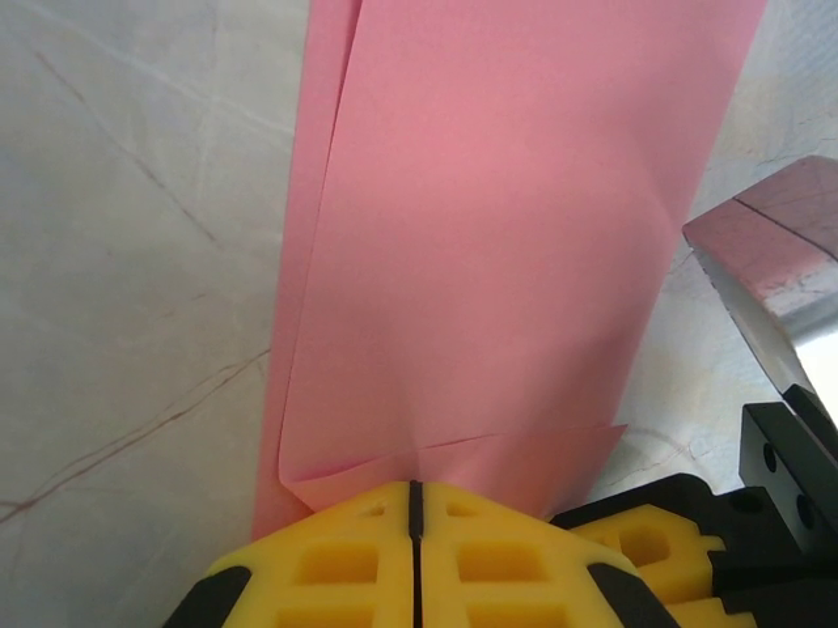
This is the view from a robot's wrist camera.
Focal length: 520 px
the pink sheet at (516, 147) camera range	3 in
the pink sheet at (516, 147) left/right of gripper	right
